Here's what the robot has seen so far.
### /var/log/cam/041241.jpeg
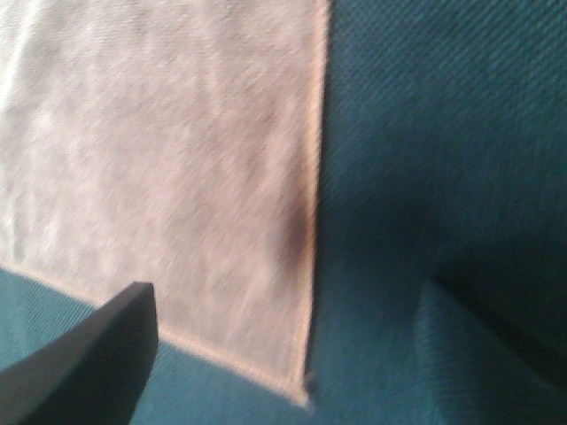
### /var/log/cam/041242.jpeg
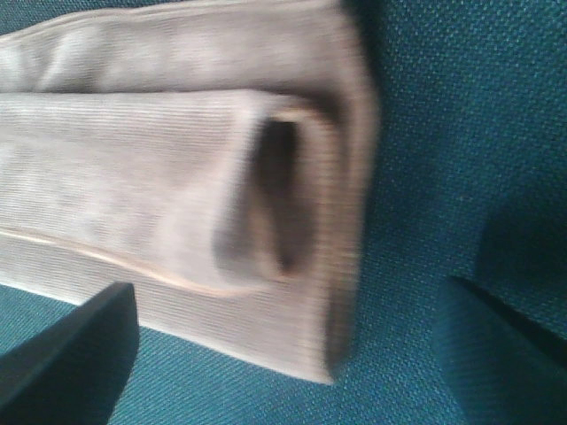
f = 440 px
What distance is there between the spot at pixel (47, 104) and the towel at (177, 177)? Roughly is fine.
3 in.

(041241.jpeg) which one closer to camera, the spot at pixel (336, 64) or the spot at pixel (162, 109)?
The spot at pixel (336, 64).

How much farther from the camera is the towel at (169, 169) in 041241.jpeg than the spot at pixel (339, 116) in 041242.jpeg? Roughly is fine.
1 in.

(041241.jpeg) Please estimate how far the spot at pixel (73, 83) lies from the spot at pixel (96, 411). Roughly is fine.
6 in.

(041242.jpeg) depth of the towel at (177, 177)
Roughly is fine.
6 in.

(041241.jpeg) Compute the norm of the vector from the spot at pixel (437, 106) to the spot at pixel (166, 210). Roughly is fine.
4 in.

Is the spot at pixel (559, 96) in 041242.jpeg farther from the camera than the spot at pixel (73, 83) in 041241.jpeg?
No.

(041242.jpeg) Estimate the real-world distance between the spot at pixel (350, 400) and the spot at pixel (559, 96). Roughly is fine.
5 in.

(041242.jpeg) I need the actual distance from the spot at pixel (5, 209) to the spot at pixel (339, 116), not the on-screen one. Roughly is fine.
6 in.

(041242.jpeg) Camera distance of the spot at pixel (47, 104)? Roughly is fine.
7 in.

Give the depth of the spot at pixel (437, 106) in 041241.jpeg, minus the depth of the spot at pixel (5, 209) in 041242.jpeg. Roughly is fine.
-3 in.

